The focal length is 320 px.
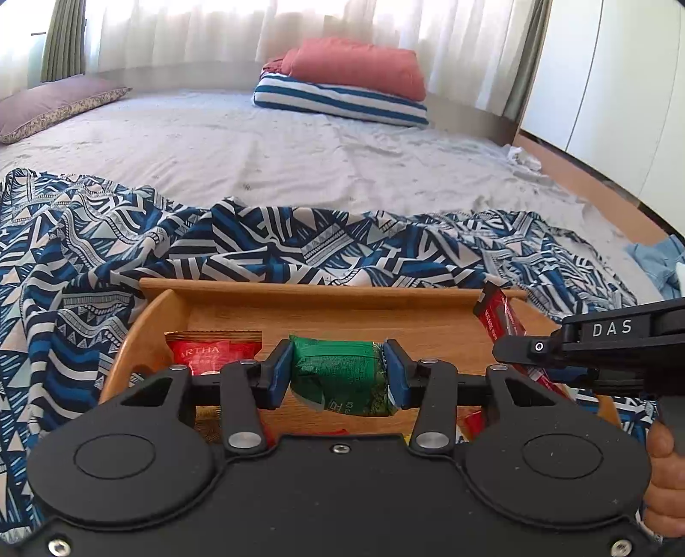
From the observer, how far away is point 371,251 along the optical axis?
13.63 inches

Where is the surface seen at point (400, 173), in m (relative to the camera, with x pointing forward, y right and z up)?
(0.619, 0.121, 0.195)

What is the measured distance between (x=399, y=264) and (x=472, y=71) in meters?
1.478

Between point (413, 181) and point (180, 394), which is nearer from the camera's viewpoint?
point (180, 394)

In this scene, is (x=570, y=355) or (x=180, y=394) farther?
(x=570, y=355)

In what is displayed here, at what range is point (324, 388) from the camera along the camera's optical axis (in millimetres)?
130

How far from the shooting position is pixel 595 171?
0.877m

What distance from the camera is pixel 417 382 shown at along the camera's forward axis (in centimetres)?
9.7

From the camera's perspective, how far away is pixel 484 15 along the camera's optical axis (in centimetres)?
106.9

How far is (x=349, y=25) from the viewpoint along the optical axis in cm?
111.7

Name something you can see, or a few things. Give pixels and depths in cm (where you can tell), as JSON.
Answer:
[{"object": "grey bedsheet", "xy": [257, 145], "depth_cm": 59.7}, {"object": "blue patterned cloth", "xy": [86, 266]}, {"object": "green snack packet", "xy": [341, 376], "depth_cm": 12.9}, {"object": "red snack packet", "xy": [209, 351], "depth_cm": 16.5}, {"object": "purple pillow", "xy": [51, 102]}, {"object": "wooden tray", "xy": [325, 291], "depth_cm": 25.1}]

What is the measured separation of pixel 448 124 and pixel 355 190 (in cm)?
123.6

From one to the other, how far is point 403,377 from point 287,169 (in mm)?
471

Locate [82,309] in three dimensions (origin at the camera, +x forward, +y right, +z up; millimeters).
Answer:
(184, -197, -31)

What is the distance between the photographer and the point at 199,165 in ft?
1.545

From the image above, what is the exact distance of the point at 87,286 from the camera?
19.6 centimetres

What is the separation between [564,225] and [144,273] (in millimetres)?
774

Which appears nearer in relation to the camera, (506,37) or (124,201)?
(124,201)
